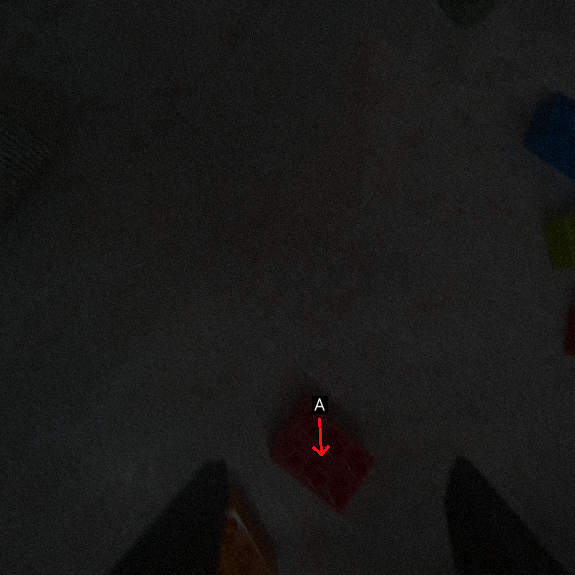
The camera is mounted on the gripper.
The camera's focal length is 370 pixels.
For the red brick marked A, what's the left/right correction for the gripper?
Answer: left 0.8 cm
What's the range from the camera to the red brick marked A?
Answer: approximately 18.5 cm
